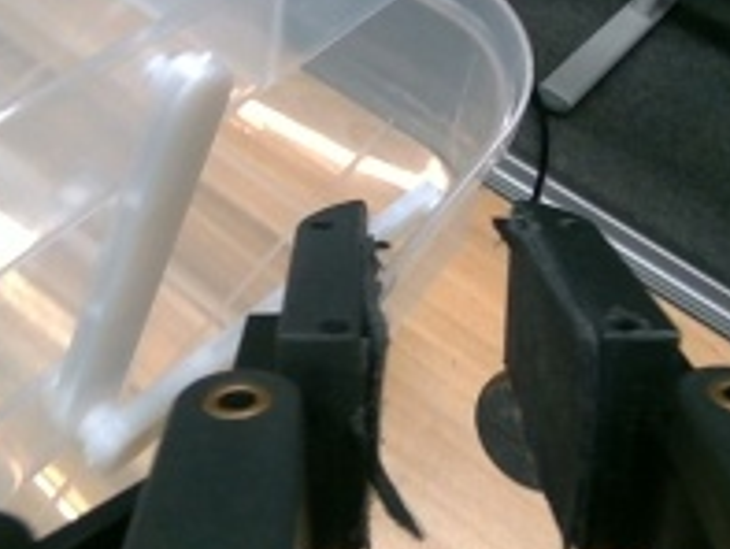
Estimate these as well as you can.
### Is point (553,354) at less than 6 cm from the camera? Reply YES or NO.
NO

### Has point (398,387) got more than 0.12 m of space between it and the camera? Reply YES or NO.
YES

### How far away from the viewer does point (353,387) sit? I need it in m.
About 0.078 m from the camera.

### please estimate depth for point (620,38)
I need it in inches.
Close to 58.3 in.

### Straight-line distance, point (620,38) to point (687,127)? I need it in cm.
They're about 21.5 cm apart.

